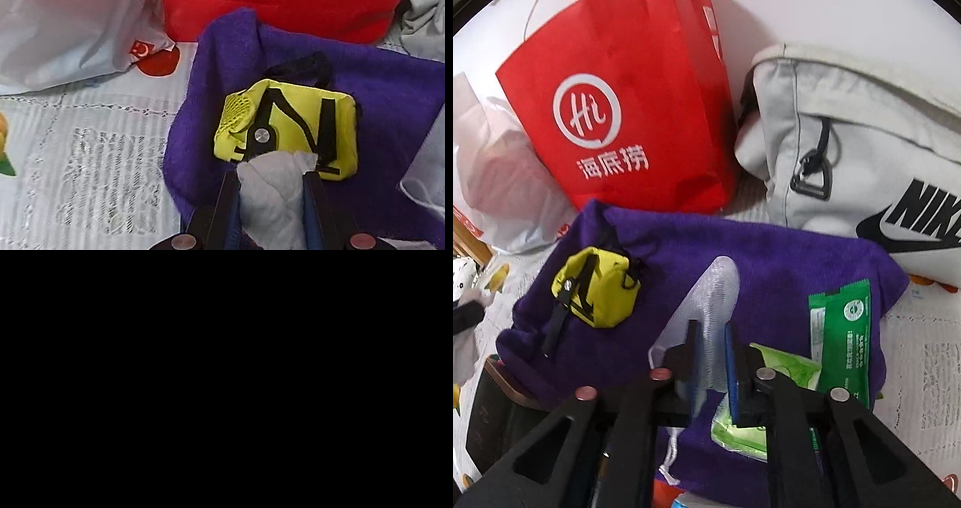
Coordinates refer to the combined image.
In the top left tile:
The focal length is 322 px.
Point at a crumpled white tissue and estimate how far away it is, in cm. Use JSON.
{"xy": [276, 207], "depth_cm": 12.1}
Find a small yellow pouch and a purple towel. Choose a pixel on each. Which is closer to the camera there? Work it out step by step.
Small yellow pouch: at (292, 123), depth ≈ 23.8 cm
Purple towel: at (391, 92), depth ≈ 30.4 cm
Comparison: 23.8 < 30.4
Closer to the camera: small yellow pouch
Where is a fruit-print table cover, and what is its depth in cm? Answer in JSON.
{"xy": [41, 181], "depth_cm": 18.8}
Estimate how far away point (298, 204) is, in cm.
12.3
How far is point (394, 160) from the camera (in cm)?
25.9
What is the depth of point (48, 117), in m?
0.219
